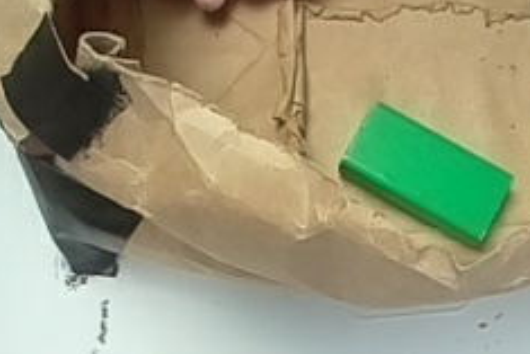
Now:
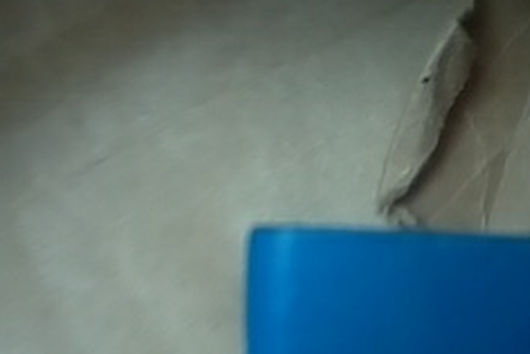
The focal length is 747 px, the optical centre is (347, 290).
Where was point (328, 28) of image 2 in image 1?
out of view
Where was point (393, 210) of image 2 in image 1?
out of view
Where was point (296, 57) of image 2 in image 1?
out of view
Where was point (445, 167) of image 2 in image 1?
out of view
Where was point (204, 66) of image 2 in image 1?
out of view
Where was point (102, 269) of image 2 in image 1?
out of view
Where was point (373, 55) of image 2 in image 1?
out of view
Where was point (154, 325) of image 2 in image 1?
out of view
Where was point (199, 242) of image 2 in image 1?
out of view
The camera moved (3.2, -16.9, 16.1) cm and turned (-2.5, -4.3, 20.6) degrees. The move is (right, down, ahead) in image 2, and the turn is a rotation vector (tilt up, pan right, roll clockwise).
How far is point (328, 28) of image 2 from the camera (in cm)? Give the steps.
Same point in image 1: out of view, so can't triangulate
Depth ≈ 12.8 cm
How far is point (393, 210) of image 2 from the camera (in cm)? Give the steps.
Same point in image 1: out of view, so can't triangulate
Depth ≈ 12.6 cm
